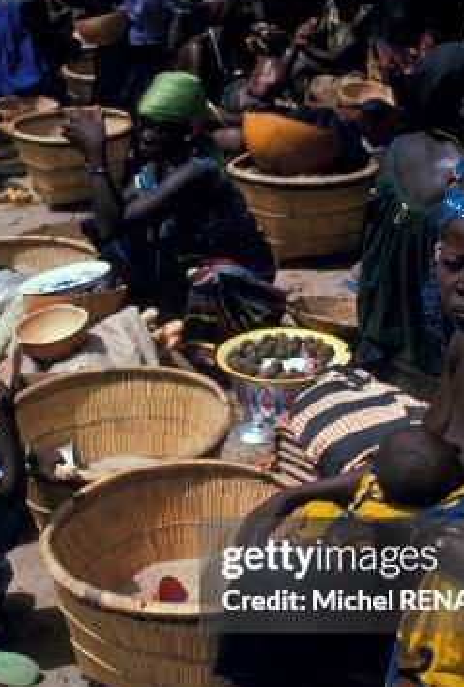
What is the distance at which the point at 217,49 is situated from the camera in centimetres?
668

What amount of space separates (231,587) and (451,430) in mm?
680

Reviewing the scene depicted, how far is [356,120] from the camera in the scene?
618cm

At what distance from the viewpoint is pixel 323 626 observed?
2.53 metres

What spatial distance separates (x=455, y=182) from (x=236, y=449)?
6.37 ft

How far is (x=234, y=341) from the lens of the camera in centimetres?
428

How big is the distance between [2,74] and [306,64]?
2.18 meters

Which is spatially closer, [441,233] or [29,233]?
[441,233]

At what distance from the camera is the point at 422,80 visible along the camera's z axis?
357 centimetres

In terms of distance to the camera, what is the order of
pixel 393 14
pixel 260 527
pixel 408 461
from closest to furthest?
pixel 408 461 < pixel 260 527 < pixel 393 14

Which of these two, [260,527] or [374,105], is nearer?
[260,527]

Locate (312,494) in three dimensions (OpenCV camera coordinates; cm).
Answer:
(21, 40, 273)

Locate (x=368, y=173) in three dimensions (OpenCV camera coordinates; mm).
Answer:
(696, -867, 5311)

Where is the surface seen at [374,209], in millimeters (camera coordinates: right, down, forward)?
(542, -509, 3967)

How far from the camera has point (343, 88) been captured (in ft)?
22.9

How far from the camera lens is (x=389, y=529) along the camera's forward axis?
236cm

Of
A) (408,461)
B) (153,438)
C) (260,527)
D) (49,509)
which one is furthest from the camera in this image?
(153,438)

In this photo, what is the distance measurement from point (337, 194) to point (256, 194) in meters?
0.42

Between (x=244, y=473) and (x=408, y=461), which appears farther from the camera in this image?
(x=244, y=473)

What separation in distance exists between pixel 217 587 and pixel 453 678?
672mm

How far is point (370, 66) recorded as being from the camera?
7450 mm

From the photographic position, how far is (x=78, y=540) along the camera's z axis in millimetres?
3060

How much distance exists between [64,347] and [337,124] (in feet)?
6.64
